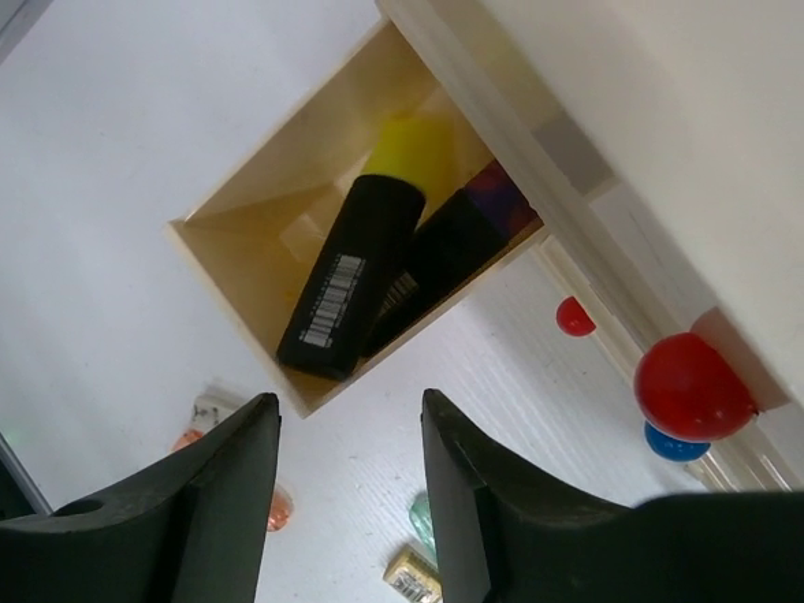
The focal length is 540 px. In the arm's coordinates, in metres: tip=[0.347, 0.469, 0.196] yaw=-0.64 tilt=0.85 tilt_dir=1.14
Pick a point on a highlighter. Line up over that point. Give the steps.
Highlighter: at (408, 171)
Where the gripper would land: (426, 353)
Offset right in the picture ≈ 0.009 m (as if seen from straight overhead; perspective puts the point's pixel left of the landing spot)
Offset up in the picture ≈ 0.073 m
Picture right, in the arm's axes = (cos(yaw), sin(yaw)) = (cos(-0.64), sin(-0.64)) = (0.802, -0.597)
Picture up, in the arm's axes = (-sin(yaw), cos(yaw)) = (0.597, 0.802)
Move = offset right × picture right + offset up × picture up = 0.009 × (0.802, -0.597) + 0.073 × (0.597, 0.802) = (0.051, 0.053) m
Goal = tip + move = (0.347, 0.469) + (0.051, 0.053) = (0.398, 0.522) m
Distance to move = √(0.051² + 0.053²) = 0.074 m
Lined up before the move (within 0.02 m)? 0.074 ≥ 0.02, so no
